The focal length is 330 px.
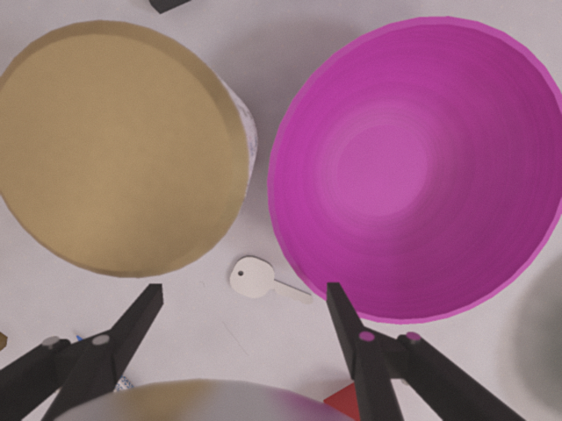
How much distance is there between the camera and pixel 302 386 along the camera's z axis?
24.8 centimetres

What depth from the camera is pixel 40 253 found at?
0.700 ft

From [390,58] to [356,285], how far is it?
121 millimetres

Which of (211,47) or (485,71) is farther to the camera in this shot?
(211,47)

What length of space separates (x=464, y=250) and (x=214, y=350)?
177 millimetres

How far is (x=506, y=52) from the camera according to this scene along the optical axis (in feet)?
0.48

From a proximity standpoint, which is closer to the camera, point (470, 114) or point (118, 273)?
point (118, 273)

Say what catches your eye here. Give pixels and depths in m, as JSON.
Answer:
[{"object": "bowl", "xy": [419, 169], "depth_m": 0.207}, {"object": "key", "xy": [262, 281], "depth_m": 0.221}, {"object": "can", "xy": [122, 148], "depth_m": 0.082}]

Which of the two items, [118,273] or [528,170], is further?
[528,170]

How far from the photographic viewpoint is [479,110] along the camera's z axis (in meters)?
0.18

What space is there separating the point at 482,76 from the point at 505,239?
0.09 metres

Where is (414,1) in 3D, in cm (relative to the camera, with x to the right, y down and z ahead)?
(7.5, -11.7, 18.7)

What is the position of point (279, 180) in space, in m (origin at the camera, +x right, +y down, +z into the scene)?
(-0.001, -0.015, 0.168)

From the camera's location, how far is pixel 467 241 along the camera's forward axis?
195 mm

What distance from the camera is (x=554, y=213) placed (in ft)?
0.53

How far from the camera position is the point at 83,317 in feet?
0.74

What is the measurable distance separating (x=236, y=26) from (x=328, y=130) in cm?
7.7

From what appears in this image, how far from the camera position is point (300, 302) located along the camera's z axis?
0.757ft
